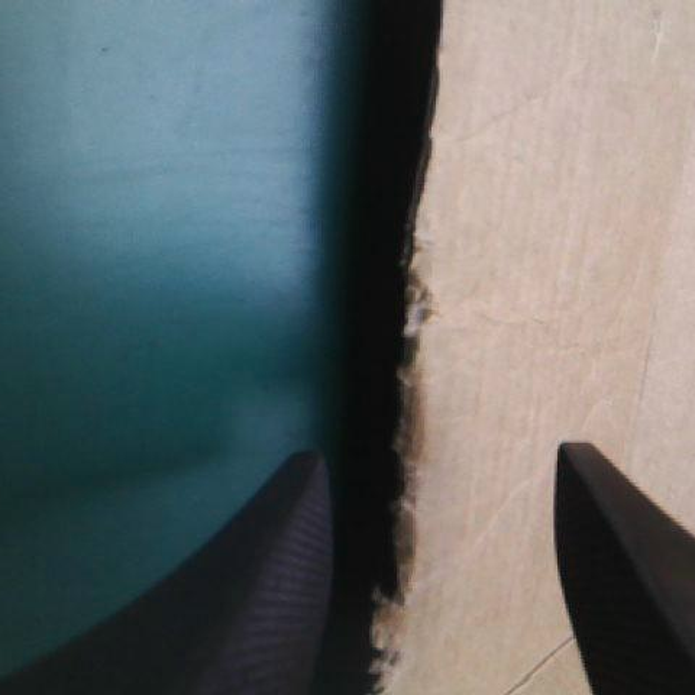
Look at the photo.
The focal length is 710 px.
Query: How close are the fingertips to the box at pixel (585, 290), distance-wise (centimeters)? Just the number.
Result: 7.4
